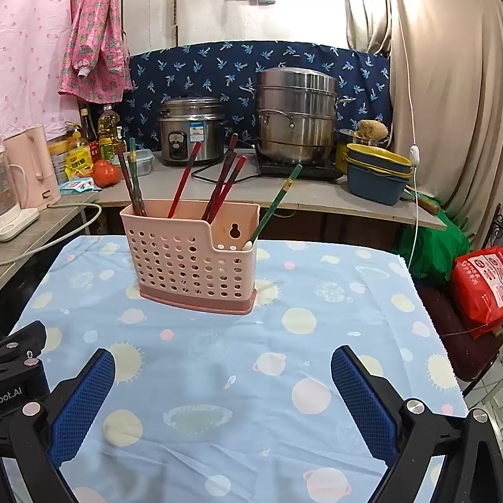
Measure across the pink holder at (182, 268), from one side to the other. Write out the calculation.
Physical span ≈ 16.1 cm
Edge pixels: (186, 308), (190, 200)
Span in pixels = √((190 - 186)² + (308 - 200)²) = 108 px
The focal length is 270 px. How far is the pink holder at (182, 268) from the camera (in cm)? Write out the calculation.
Depth = focal length · physical span / span in pixels = 270 · 16.1 / 108 = 40.2 cm
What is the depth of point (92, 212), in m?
0.801
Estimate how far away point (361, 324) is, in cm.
36.2
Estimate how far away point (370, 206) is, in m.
0.671
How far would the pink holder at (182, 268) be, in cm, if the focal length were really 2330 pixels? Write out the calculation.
Depth = focal length · physical span / span in pixels = 2330 · 16.1 / 108 = 347.3 cm
